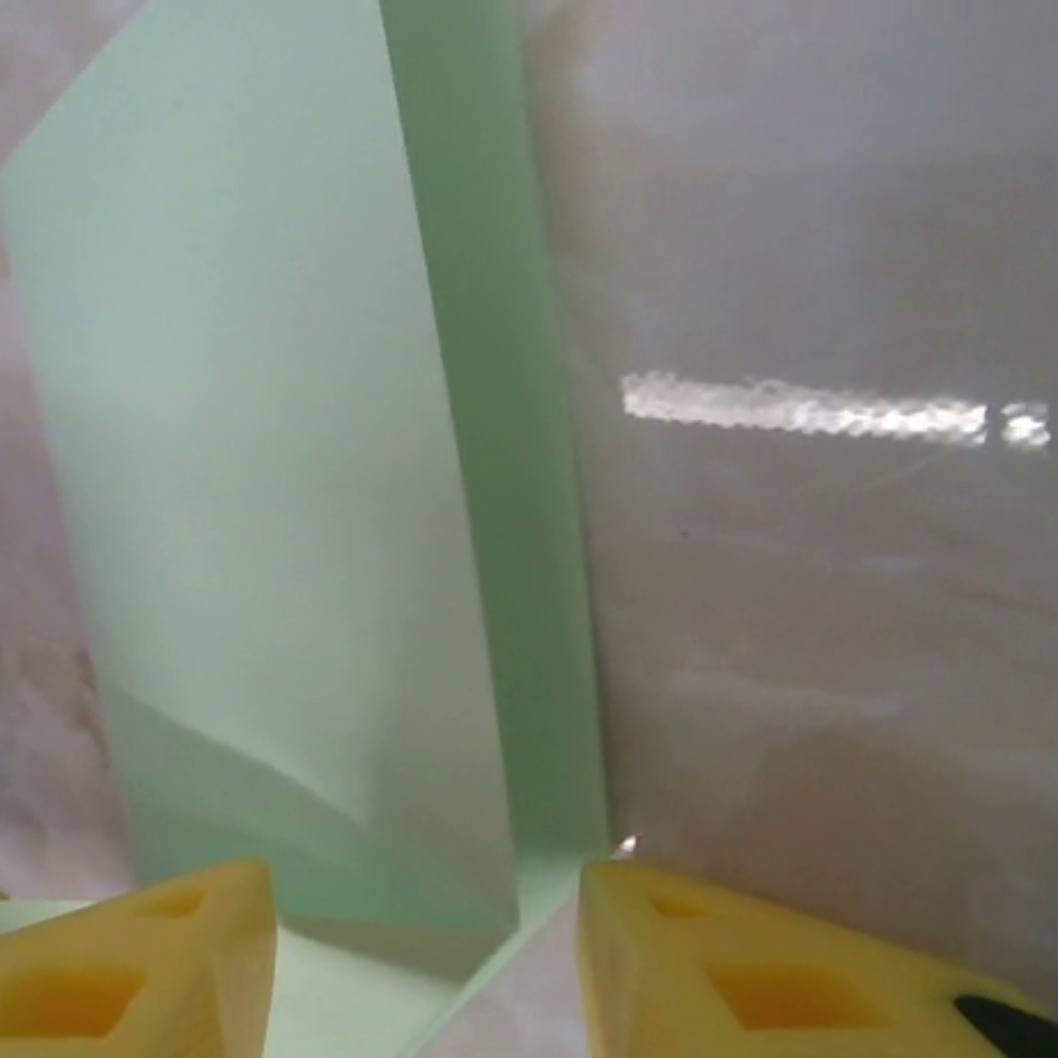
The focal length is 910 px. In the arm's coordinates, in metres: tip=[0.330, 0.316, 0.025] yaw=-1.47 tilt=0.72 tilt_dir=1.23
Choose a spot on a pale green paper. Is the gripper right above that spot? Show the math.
Pale green paper: at (281, 274)
Spot straight below the gripper: (492, 858)
Gap right in the picture ≈ -0.027 m
Gap up in the picture ≈ 0.066 m
Picture right, in the arm's axes = (cos(yaw), sin(yaw)) = (cos(-1.47), sin(-1.47)) = (0.101, -0.995)
Picture up, in the arm's axes = (-sin(yaw), cos(yaw)) = (0.995, 0.101)
Move = gap right × picture right + gap up × picture up = -0.027 × (0.101, -0.995) + 0.066 × (0.995, 0.101) = (0.063, 0.034) m
New position = tip + move = (0.330, 0.316) + (0.063, 0.034) = (0.393, 0.350) m
Distance to move = √(0.063² + 0.034²) = 0.072 m
Lined up (within 0.02 m)? 0.072 ≥ 0.02, so no
